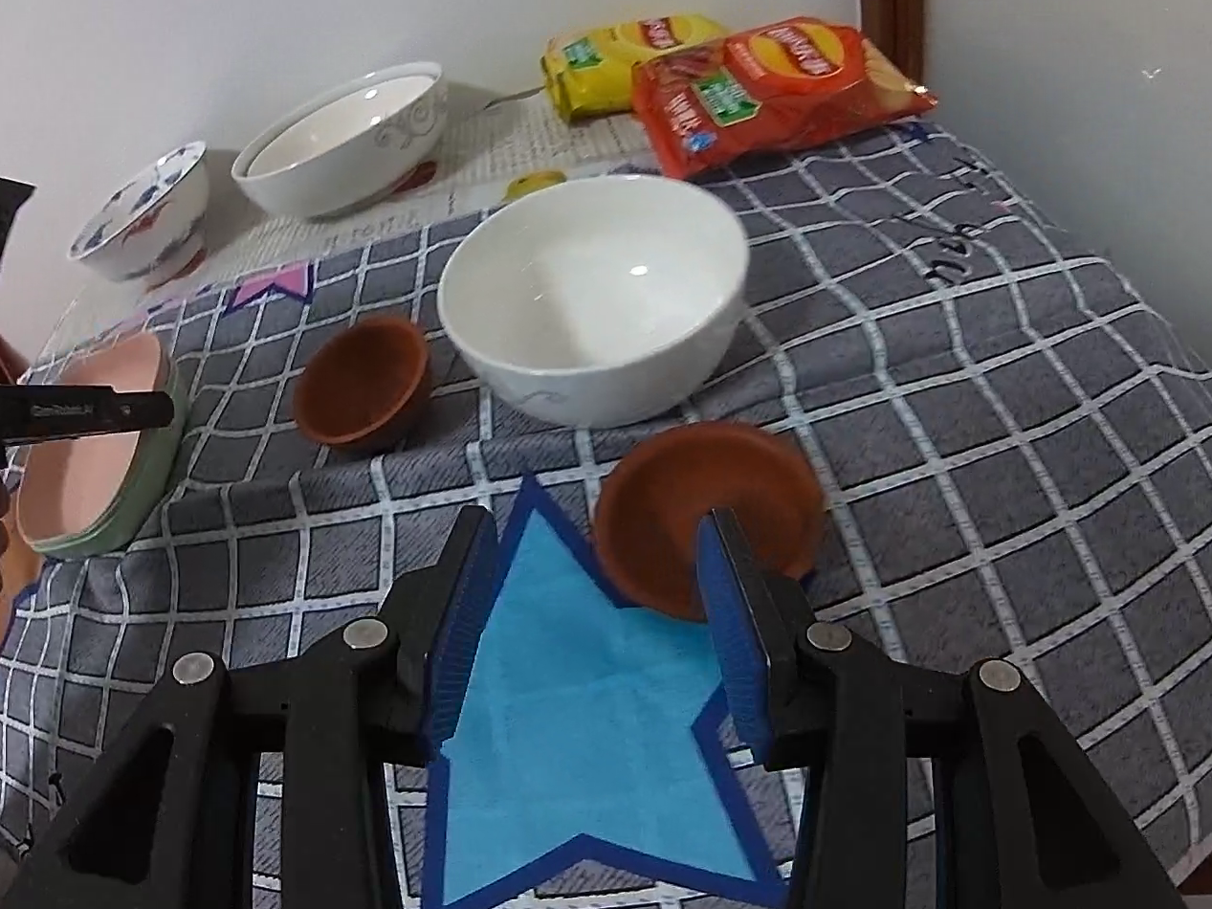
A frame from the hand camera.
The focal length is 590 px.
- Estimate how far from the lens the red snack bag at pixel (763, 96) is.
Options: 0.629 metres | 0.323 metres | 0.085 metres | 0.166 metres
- 0.323 metres
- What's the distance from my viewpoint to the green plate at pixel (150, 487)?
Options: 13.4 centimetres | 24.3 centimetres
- 24.3 centimetres
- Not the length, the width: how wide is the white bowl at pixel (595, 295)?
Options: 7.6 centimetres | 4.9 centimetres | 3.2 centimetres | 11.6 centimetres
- 11.6 centimetres
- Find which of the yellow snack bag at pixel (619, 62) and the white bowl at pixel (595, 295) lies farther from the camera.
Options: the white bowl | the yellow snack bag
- the yellow snack bag
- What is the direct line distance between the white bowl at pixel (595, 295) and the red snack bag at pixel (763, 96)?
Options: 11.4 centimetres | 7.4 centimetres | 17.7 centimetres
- 17.7 centimetres
